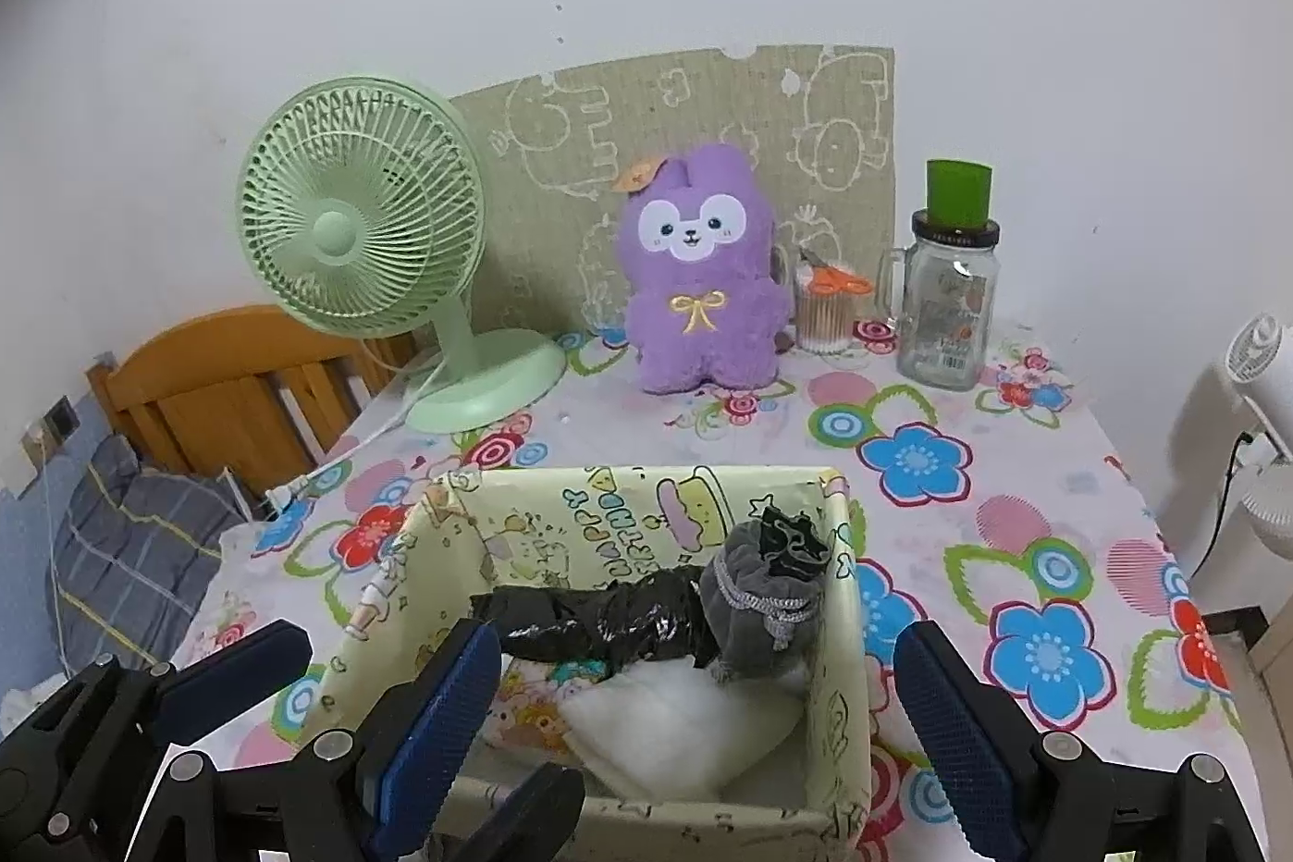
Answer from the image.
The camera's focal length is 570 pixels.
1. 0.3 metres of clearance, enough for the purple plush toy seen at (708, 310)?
yes
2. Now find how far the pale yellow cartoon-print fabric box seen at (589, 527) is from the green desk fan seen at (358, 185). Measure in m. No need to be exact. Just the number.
0.29
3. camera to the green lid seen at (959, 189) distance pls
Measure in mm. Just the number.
350
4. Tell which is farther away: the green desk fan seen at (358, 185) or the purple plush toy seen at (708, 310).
purple plush toy
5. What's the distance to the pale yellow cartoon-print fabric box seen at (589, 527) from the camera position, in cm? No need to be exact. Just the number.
27
